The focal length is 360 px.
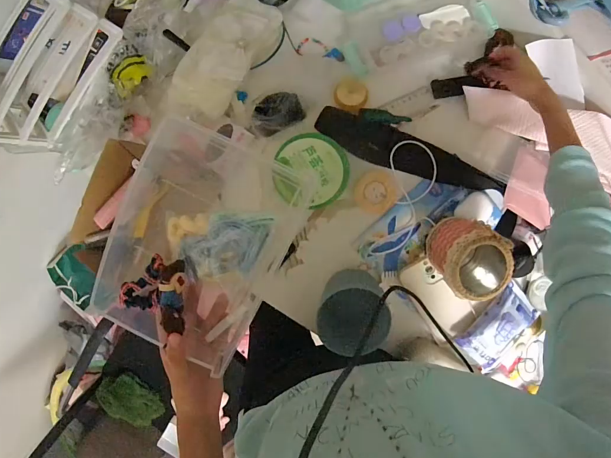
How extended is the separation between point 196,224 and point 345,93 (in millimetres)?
273

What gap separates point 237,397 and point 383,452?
28.26 inches

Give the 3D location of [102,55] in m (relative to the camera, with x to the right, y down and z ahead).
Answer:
(-0.306, -0.270, 0.435)

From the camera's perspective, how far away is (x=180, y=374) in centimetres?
31.6

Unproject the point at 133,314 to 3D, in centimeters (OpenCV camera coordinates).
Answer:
(-18.6, 8.3, 34.7)

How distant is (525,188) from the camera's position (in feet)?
1.50

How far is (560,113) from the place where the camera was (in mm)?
330

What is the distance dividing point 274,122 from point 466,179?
0.923 ft

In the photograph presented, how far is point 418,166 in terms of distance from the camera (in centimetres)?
49.8

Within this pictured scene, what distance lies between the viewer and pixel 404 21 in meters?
0.43

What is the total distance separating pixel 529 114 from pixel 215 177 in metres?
0.48

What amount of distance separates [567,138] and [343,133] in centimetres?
29.8

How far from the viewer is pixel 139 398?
88.9 centimetres

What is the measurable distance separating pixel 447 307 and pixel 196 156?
0.46m

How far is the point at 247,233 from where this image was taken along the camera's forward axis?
0.33 meters

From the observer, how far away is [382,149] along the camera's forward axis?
0.50 metres

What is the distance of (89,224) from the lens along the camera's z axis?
40.4cm

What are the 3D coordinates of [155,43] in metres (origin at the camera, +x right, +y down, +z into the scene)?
(-0.225, -0.280, 0.451)
